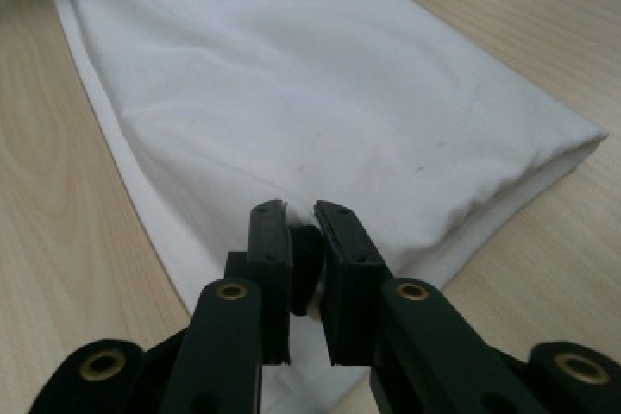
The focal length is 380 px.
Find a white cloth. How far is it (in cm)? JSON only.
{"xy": [302, 100], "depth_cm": 18.2}
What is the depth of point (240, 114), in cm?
18.2
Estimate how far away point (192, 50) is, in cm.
21.3
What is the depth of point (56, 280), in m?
0.15
